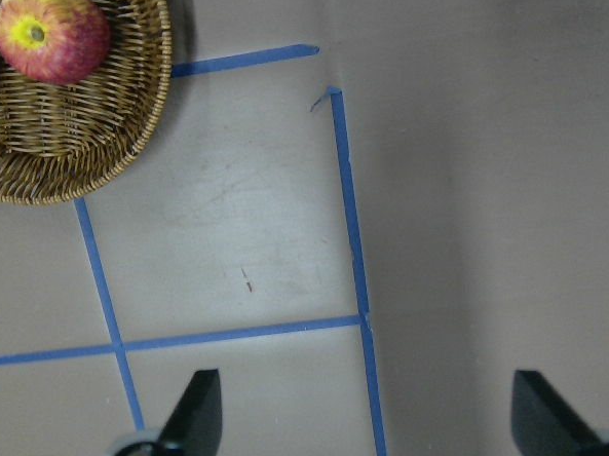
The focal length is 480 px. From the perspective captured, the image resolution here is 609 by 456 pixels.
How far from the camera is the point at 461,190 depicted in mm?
399

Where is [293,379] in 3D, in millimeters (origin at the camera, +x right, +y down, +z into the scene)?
(-11, 147, 466)

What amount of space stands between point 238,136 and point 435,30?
177 mm

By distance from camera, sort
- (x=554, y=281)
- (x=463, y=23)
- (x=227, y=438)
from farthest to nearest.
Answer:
(x=227, y=438), (x=554, y=281), (x=463, y=23)

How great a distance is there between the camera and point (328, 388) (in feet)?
1.528

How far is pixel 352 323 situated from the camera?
0.443 m

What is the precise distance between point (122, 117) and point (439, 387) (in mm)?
373

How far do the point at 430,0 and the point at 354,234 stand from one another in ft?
0.639

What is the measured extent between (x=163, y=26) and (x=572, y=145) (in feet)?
1.090

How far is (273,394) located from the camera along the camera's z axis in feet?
1.550

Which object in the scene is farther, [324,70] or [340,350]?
[340,350]

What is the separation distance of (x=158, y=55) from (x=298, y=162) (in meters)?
0.134

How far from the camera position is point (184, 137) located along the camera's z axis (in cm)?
40.4

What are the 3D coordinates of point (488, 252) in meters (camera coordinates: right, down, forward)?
(0.160, 0.021, 0.412)

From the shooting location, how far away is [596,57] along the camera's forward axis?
35.9 centimetres

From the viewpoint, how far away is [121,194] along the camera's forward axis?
1.390 ft

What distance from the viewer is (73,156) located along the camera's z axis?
1.338 ft

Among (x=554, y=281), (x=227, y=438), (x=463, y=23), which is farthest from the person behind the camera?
(x=227, y=438)

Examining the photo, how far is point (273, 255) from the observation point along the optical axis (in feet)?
1.410

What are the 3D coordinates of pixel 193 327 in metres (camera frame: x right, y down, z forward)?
(-0.105, 0.094, 0.458)

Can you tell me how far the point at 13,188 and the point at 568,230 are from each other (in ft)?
1.518

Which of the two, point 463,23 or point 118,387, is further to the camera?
point 118,387

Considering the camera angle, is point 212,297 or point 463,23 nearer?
point 463,23
